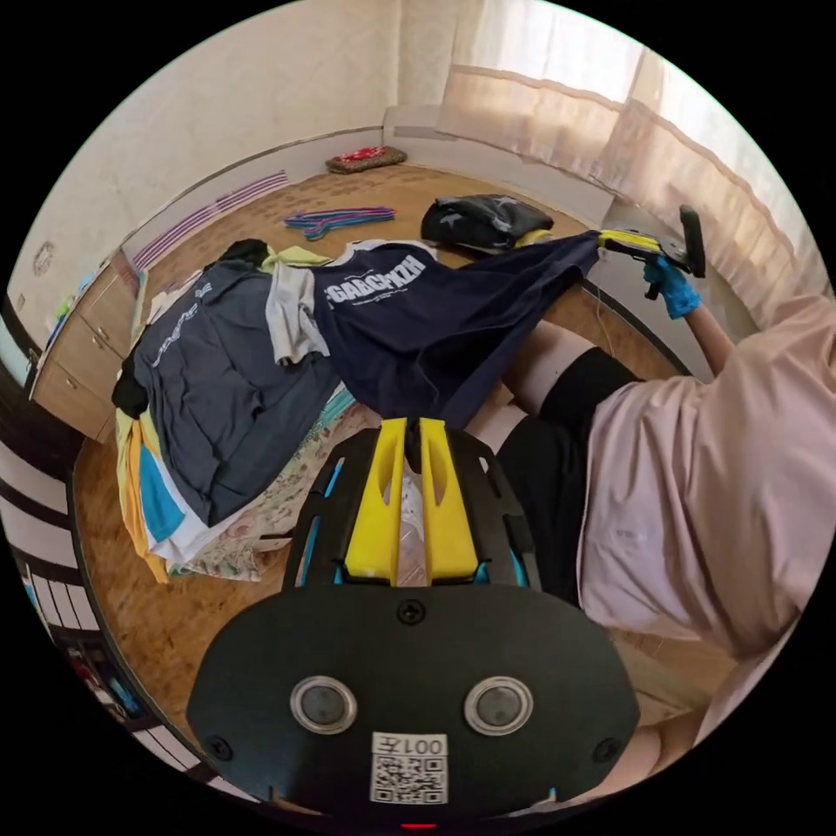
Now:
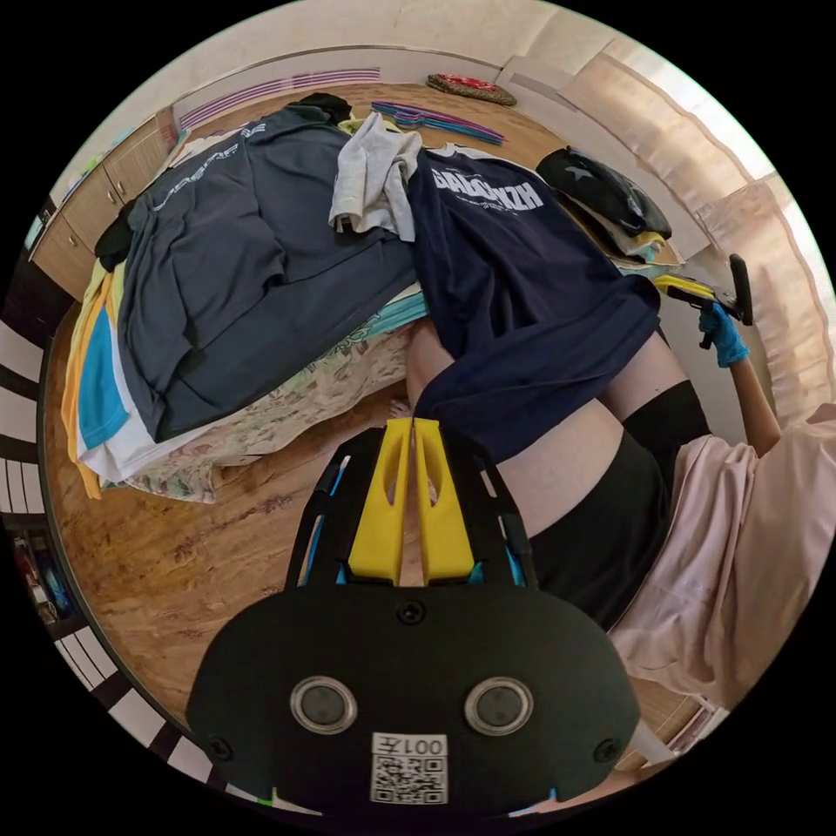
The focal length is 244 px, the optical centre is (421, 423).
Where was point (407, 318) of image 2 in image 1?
[345, 404]
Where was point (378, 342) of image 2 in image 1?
[336, 426]
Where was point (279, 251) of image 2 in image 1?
[254, 391]
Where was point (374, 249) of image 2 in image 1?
[308, 370]
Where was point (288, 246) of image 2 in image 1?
[258, 385]
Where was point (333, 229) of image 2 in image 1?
[281, 366]
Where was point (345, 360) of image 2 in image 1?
[318, 444]
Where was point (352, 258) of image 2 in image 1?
[298, 380]
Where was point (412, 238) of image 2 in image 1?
[328, 353]
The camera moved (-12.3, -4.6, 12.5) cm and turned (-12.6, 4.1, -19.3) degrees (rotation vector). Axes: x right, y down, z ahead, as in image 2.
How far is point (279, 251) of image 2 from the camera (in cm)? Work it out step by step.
In image 1: (254, 391)
Lens distortion: too large to triangulate
Depth by eye ≈ 21.2 cm
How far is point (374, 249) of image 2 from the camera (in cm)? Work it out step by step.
In image 1: (308, 370)
Lens distortion: too large to triangulate
Depth by eye ≈ 24.8 cm
